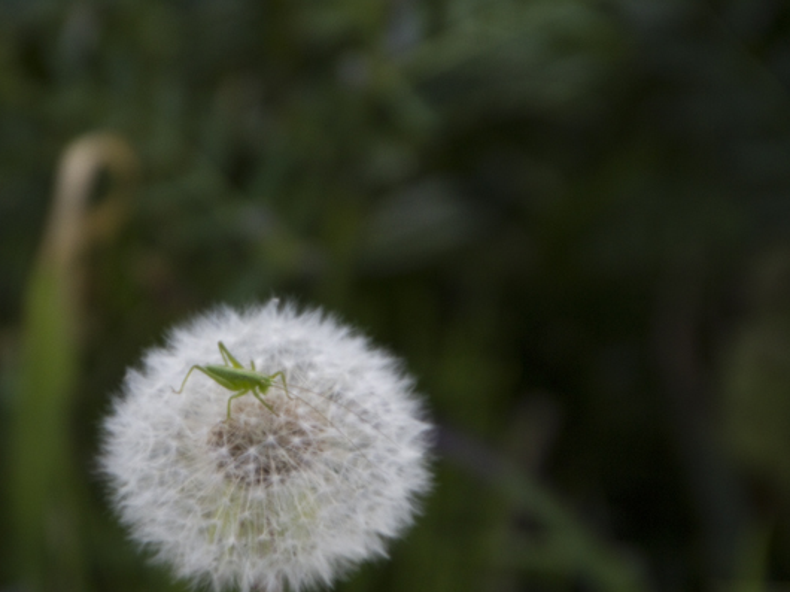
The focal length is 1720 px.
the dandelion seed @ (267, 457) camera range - 235 mm
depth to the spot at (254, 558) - 225 mm
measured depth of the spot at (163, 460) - 243 mm
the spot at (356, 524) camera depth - 236 mm
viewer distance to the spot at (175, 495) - 238 mm
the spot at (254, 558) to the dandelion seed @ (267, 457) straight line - 17 mm
